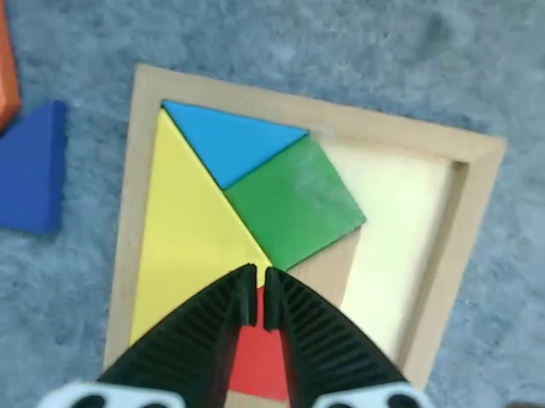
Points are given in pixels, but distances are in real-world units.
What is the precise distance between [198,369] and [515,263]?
0.384ft

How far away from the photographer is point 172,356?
8.6cm

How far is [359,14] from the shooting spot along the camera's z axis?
12.4 centimetres

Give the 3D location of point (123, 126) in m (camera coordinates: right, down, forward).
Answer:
(-0.055, -0.027, 0.134)

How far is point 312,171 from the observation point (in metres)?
0.125

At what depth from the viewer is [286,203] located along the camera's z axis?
0.420 ft

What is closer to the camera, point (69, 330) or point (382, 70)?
point (382, 70)

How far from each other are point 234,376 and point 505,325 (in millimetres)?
103

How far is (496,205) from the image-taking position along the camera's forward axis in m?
0.135

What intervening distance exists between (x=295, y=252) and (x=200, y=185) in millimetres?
39

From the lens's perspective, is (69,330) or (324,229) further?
(69,330)

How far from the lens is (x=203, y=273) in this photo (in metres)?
0.134

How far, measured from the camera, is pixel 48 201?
0.435 ft

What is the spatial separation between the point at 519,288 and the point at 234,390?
112 millimetres

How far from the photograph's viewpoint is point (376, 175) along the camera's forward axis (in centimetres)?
13.2

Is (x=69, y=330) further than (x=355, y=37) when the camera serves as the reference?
Yes

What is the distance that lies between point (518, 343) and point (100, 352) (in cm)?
16.2

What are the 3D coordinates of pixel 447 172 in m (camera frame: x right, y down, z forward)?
(0.056, -0.011, 0.131)

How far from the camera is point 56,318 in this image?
0.497ft

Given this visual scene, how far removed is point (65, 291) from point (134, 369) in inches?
3.35

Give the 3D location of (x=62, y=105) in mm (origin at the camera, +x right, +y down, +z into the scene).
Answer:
(-74, -33, 130)
